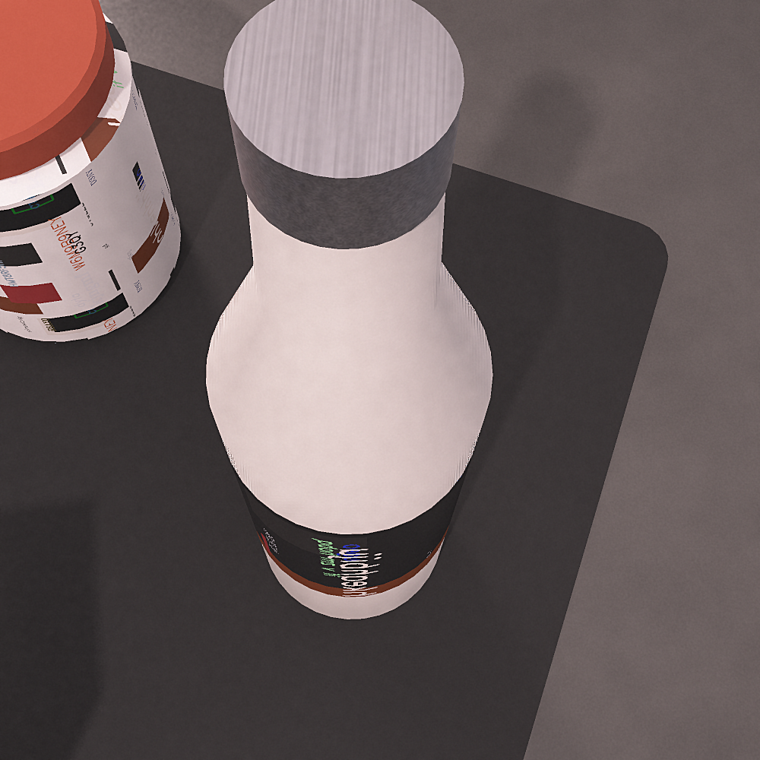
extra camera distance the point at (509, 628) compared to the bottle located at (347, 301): 18 cm
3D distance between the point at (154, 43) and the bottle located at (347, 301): 31 cm
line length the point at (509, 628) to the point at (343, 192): 23 cm
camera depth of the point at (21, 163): 27 cm
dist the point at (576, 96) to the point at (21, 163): 23 cm
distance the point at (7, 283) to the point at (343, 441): 17 cm
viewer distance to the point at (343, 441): 19 cm
